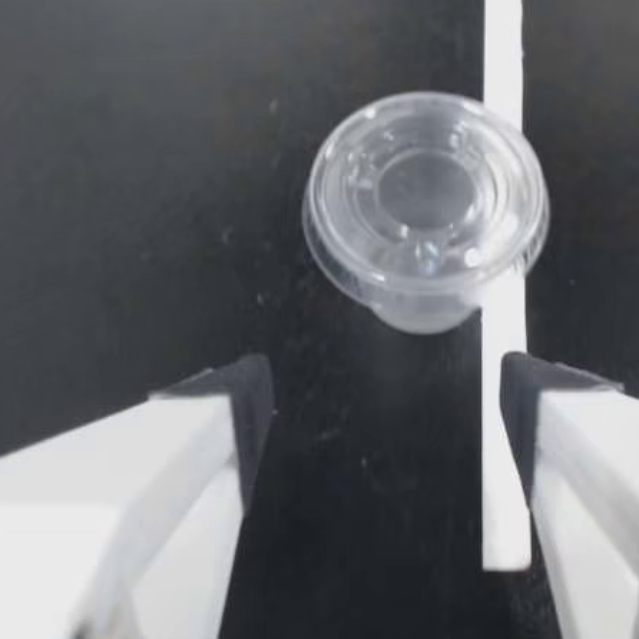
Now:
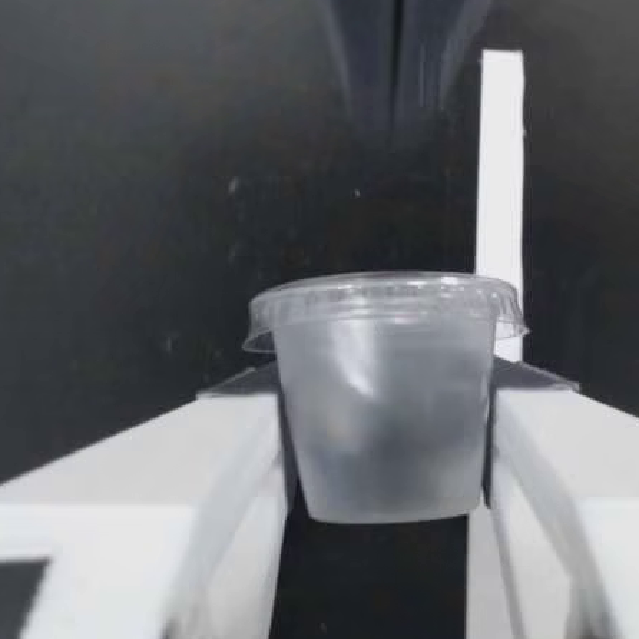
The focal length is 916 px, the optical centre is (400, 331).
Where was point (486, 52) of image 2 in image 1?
out of view
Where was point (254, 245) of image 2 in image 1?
[287, 154]
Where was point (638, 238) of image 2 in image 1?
[624, 139]
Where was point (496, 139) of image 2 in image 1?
[497, 58]
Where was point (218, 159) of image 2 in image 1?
[253, 82]
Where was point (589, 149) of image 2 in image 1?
[580, 64]
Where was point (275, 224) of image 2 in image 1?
[305, 135]
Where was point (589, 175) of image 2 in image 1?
[580, 87]
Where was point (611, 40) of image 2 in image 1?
out of view
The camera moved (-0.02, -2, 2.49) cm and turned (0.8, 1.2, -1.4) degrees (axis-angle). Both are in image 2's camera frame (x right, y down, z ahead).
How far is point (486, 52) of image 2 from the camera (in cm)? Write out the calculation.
Same point in image 1: out of view, so can't triangulate
Depth ~ 19.3 cm
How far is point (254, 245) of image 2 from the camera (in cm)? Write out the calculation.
Same point in image 1: (287, 154)
Lens distortion: small
Without the rotation = (287, 154) rotated by (-0.8, -1.2, 1.4) degrees = (272, 164)
Shift in y = 164 - 245 = -81 px
Pixels from centre = 164 - 331 = -167 px
Depth = (focal length * move down - pixels from centre * move ahead) / shift = (916 * (-2) - (-167) * 2.49) / (-81) = (-1832 - (-415.83)) / (-81) = -1416.17 / (-81) = 17.5 cm
